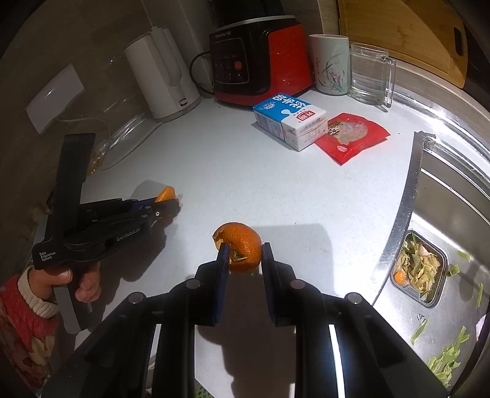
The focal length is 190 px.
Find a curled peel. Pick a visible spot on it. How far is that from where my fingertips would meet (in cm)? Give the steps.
Where the fingertips would meet: pixel (246, 254), depth ≈ 12.9 cm
Curled peel: pixel (241, 246), depth ≈ 12.3 cm
Ahead = object depth - fingertip depth = 12.3 - 12.9 = -0.6 cm
Right of the fingertips ≈ -0.3 cm
Down from the fingertips ≈ -0.7 cm
Distance = sqrt(ahead^2 + right^2 + down^2) = sqrt((-0.6)^2 + (-0.3)^2 + (-0.7)^2) = 1.0 cm
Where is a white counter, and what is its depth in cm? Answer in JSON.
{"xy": [214, 159], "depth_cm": 28.5}
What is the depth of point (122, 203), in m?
0.204
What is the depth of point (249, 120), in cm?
33.3
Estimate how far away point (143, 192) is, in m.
0.287
